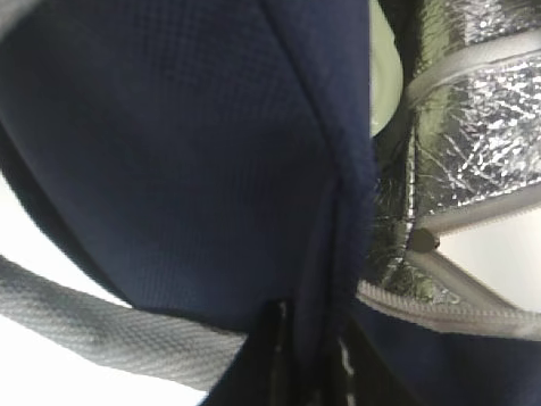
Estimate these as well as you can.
Which object has the greater depth, pixel x=350, y=367 or pixel x=158, y=404?
pixel x=158, y=404
Which object has the greater depth, pixel x=52, y=377 or pixel x=519, y=247?
pixel x=519, y=247
Which object has the greater depth, pixel x=469, y=267 or pixel x=267, y=324?
pixel x=469, y=267
Depth reading at pixel x=5, y=328 (centimetres)? Leave out the unit.
31.2
Can you measure pixel x=267, y=324 to pixel x=519, y=247 (centimetres)? Leave out the unit.
33.4
